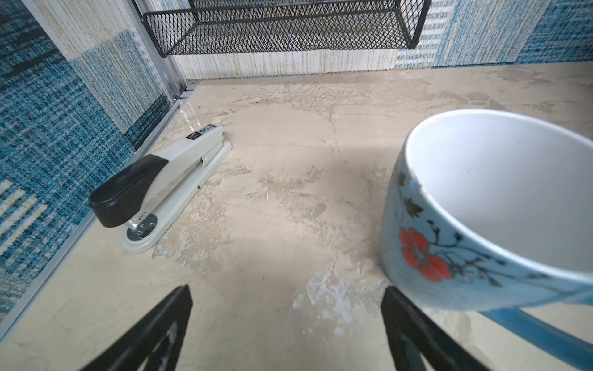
The red flower motif near x=424, y=257 is at a depth of 95 millimetres.
Taking the surface at x=181, y=328 as the reference, the surface at x=507, y=351 is farther away by 40 millimetres.
The photo places the surface at x=381, y=93 at a depth of 325 millimetres.
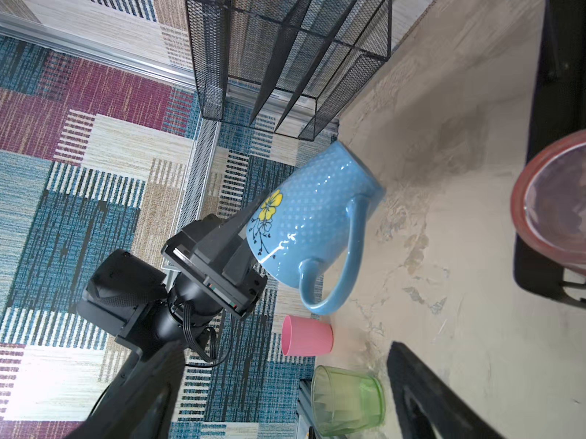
The surface at x=132, y=68 is at a depth of 662 millimetres.
Taking the surface at x=214, y=289 as the reference, the surface at x=32, y=421 is farther away by 292 millimetres.
The photo places the surface at x=32, y=146 at a depth of 578 millimetres.
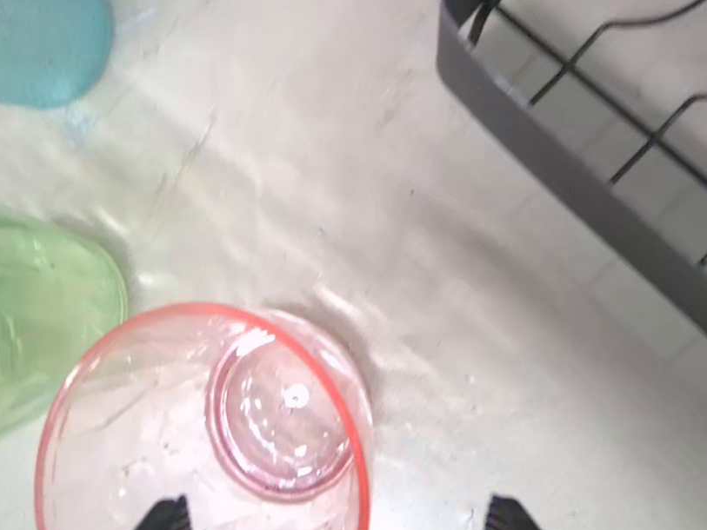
The surface at x=397, y=354 is at a depth of 231 millimetres.
The photo places the surface at x=530, y=184 at a depth of 223 millimetres.
